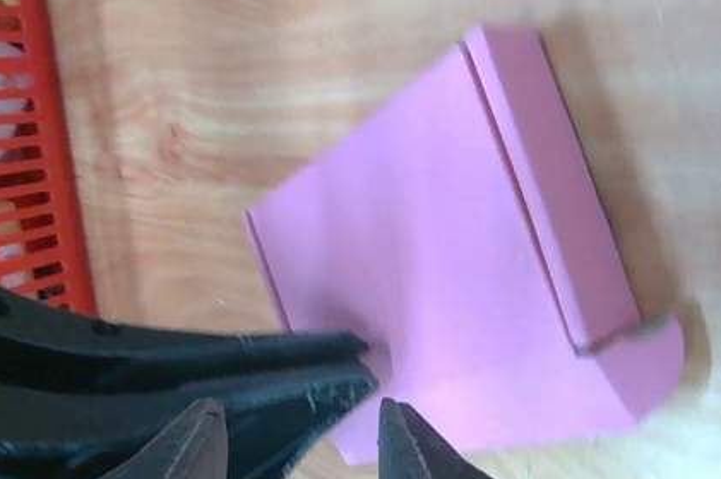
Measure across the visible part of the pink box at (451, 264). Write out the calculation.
Real size ≈ 10.0 cm
Opposite edges: (378, 113), (538, 442)
Size in the image = √((538 − 378)² + (442 − 113)²) = 366 px
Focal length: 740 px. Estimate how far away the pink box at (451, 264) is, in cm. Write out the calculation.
Depth = focal length × real size / size in the image = 740 × 10.0 / 366 = 20.2 cm
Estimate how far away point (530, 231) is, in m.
0.18
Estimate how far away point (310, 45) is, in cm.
26.2
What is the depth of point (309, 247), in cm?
24.8
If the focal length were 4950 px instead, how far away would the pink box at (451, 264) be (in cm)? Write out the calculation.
Depth = focal length × real size / size in the image = 4950 × 10.0 / 366 = 135.2 cm
